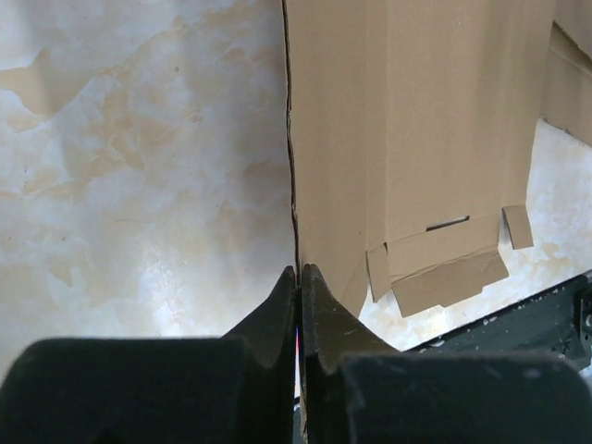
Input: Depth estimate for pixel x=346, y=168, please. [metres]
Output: approximately 0.276 meters
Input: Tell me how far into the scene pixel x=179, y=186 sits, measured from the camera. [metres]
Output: approximately 0.245 meters
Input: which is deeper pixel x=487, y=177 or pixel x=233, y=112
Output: pixel x=487, y=177
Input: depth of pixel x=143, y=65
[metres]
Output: approximately 0.224 meters
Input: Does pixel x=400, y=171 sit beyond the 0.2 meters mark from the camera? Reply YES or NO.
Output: YES
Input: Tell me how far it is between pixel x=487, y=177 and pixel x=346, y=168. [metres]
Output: approximately 0.142 meters
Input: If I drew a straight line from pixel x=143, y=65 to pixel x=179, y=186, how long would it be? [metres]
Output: approximately 0.071 meters
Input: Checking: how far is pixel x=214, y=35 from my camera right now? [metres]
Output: approximately 0.236 meters
